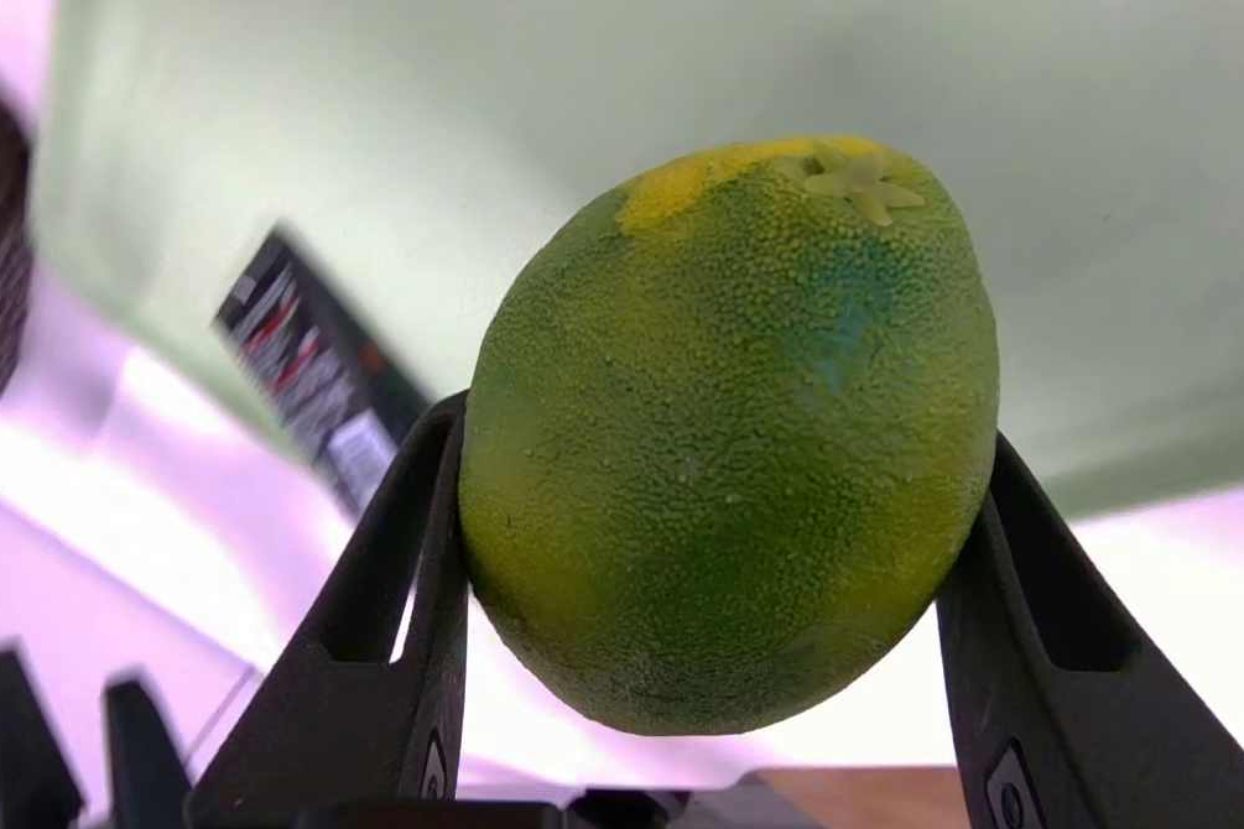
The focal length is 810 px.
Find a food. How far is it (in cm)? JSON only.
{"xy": [733, 403], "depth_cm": 7.8}
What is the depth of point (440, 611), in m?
0.091
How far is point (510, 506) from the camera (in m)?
0.090
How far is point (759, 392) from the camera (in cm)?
7.8
